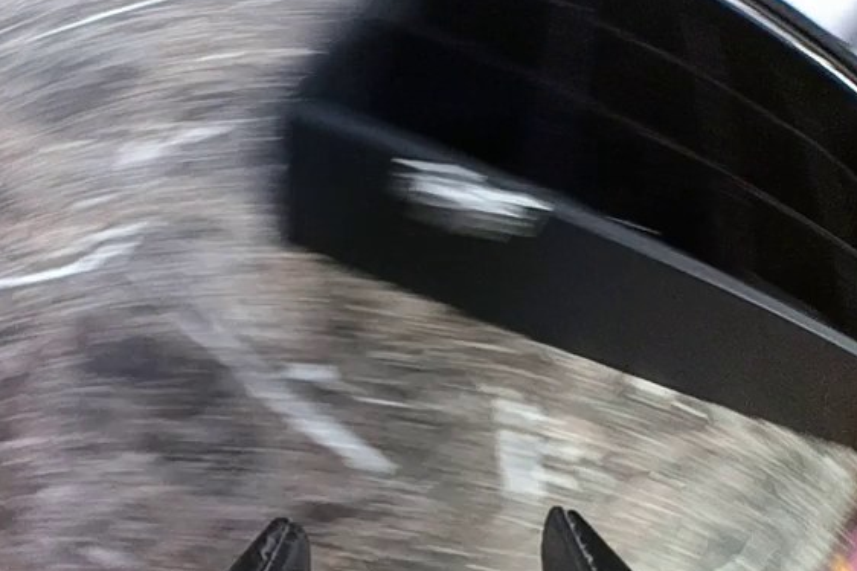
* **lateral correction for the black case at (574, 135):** right
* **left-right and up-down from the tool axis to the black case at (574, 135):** right: 6.6 centimeters / up: 4.8 centimeters
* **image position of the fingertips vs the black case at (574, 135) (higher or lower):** lower
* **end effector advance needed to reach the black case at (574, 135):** 15.3 centimeters
